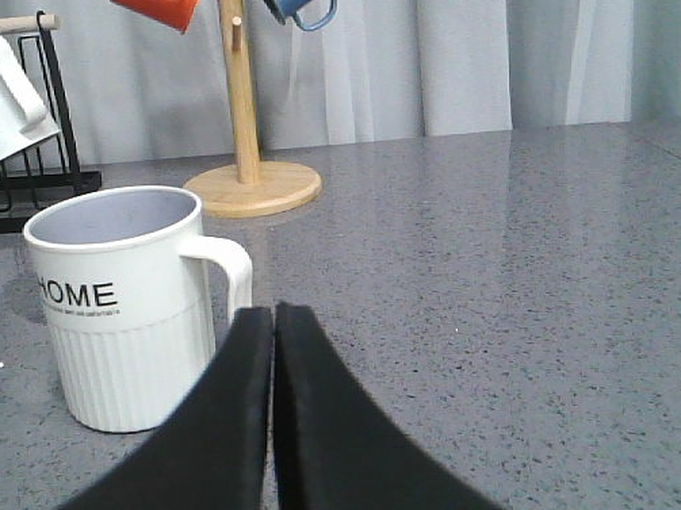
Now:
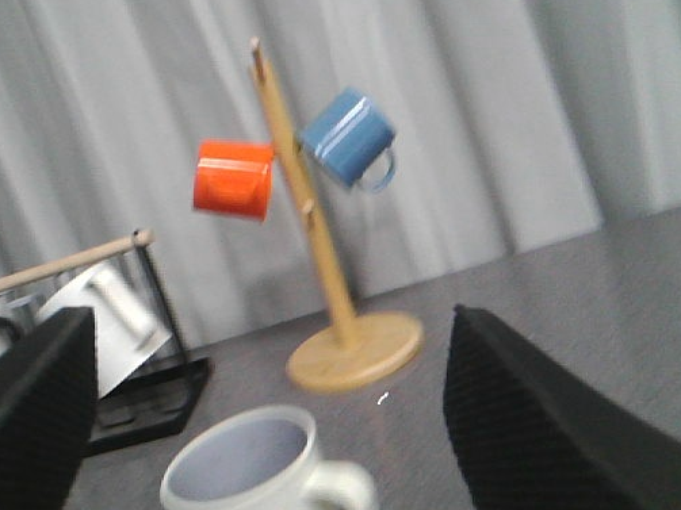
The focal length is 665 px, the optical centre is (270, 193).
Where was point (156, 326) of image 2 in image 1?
[47, 113]
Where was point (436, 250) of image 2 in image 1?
[352, 118]
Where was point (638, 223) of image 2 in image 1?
[545, 131]
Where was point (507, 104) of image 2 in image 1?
out of view
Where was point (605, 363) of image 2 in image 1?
[488, 231]
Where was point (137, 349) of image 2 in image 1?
[22, 131]
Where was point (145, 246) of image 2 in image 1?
[49, 31]
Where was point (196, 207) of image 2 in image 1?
[113, 1]
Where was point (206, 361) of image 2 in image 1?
[97, 174]
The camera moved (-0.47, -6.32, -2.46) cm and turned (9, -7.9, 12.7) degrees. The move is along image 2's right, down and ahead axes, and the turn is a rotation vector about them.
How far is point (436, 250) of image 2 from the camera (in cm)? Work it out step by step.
Match in image 1: (352, 118)
Lens distortion: small
Corrected for the turn = (352, 118) rotated by (-9, 7.9, -12.7) degrees = (438, 195)
Parallax in y = 195 - 250 = -55 px
Pixels from centre = 195 - 193 = 2 px
Depth = (focal length * move down - pixels from centre * move ahead) / parallax = (665 * (-6.32) - 2 * (-2.46)) / (-55) = (-4202.8 - (-4.92)) / (-55) = -4197.88 / (-55) = 76.3 cm
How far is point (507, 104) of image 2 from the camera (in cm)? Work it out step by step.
Match in image 1: out of view, so can't triangulate
Depth by eye: about 71.8 cm
